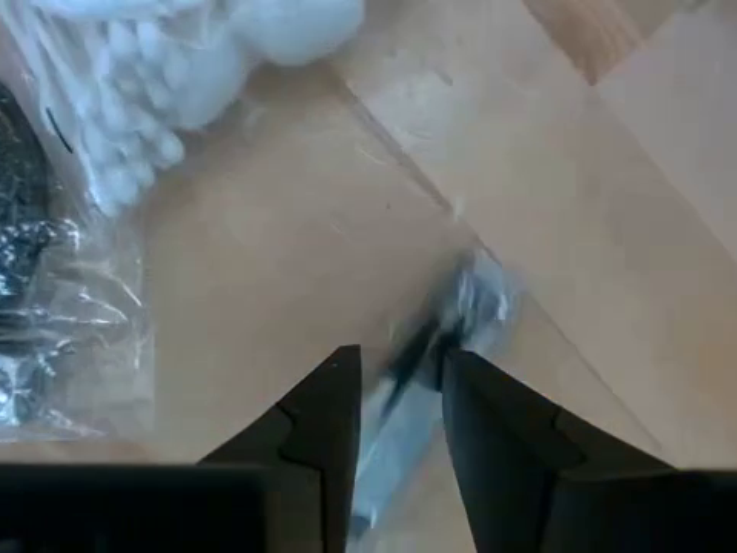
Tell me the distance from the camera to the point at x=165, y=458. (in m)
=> 0.118
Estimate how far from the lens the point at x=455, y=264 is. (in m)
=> 0.120
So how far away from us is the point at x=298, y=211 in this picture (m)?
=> 0.116
